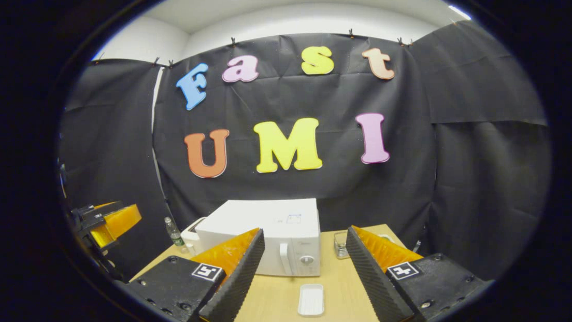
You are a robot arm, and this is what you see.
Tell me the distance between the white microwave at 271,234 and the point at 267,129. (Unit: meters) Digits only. 0.655
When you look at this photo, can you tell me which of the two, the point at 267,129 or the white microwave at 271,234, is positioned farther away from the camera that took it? point at 267,129
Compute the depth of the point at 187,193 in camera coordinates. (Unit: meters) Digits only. 0.969
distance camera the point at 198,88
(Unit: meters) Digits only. 0.895
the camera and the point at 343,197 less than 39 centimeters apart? no
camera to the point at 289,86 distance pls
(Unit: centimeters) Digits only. 85.4
